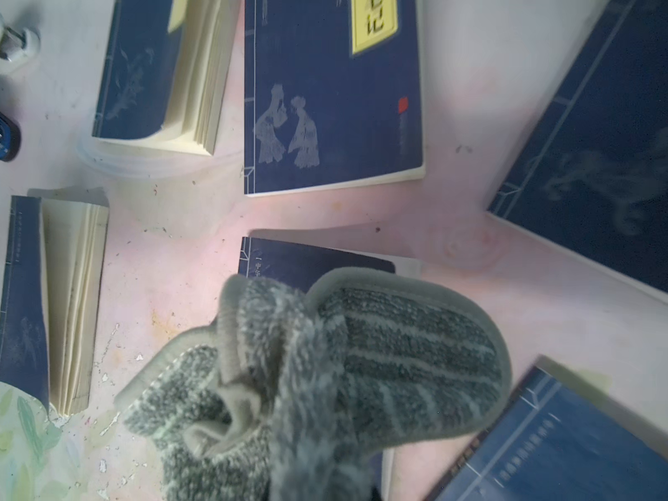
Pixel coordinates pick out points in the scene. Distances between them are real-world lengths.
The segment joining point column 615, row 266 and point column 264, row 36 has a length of 10.2 in.
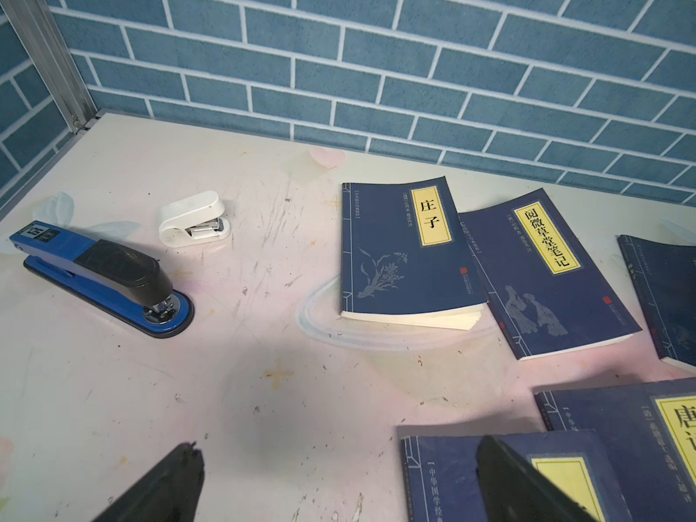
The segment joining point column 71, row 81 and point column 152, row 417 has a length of 17.8 in.
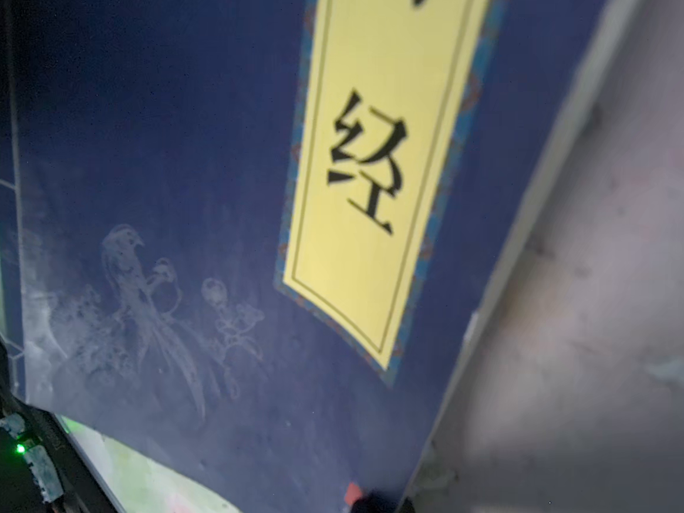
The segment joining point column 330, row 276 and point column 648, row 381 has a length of 2.2 in.
